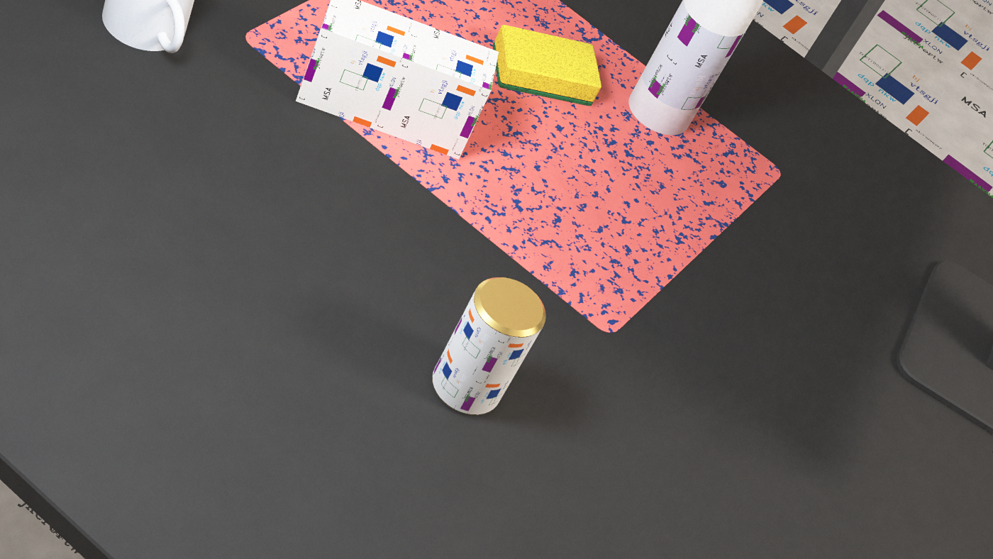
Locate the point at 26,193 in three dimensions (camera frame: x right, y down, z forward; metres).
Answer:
(-0.419, -0.077, 1.418)

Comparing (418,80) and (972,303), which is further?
(972,303)

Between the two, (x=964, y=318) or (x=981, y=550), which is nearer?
(x=981, y=550)

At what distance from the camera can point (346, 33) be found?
155.9 centimetres

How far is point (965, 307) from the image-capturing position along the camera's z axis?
1.770m

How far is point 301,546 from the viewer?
1.277m

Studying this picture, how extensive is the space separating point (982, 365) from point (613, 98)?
19.74 inches

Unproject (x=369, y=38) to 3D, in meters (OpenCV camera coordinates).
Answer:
(-0.125, -0.237, 1.566)

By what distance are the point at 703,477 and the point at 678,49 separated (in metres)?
0.500

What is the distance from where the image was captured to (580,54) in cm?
179.0

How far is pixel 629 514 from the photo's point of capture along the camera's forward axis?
4.652 feet

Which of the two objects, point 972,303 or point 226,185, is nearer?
point 226,185

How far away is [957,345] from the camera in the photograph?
1720 mm

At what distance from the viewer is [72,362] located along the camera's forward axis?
1.317 meters

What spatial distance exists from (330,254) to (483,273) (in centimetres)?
15.4

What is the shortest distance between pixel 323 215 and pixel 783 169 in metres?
0.589

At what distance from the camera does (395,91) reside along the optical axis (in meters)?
1.597
